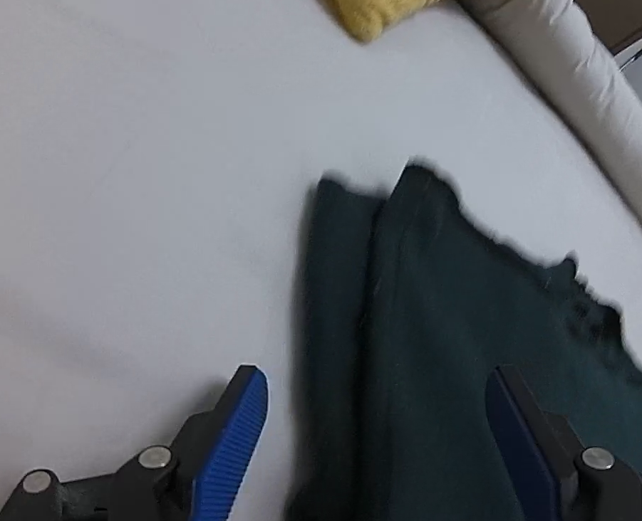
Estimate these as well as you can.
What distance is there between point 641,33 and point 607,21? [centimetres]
about 25.3 centimetres
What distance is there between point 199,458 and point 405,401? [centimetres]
about 9.5 centimetres
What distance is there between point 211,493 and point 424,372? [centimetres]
about 11.2 centimetres
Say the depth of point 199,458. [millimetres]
about 78 millimetres
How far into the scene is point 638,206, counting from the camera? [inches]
about 25.6 inches
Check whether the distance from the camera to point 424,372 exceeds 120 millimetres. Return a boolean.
true
